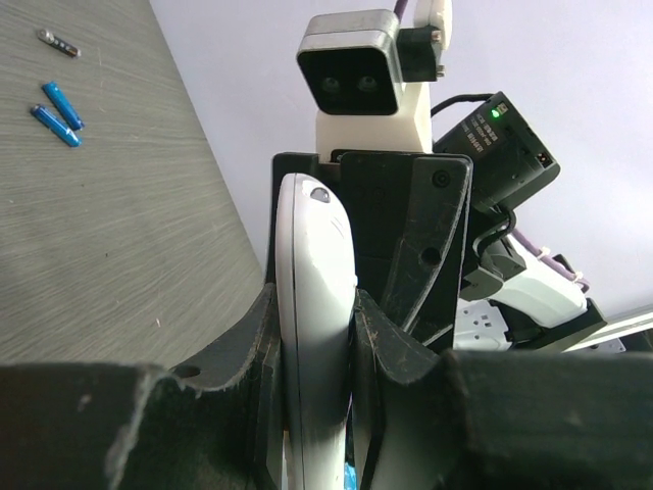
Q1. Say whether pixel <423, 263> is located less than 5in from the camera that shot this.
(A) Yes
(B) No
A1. (B) No

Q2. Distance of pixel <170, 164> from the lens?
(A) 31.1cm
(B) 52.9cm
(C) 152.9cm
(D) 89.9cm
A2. (B) 52.9cm

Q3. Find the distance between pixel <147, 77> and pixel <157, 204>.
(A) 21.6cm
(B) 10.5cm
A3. (A) 21.6cm

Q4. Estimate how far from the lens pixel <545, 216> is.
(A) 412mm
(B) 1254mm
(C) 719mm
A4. (C) 719mm

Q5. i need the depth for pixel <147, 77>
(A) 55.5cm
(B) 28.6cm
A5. (A) 55.5cm

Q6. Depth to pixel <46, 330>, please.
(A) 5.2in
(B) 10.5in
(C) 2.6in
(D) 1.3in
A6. (B) 10.5in

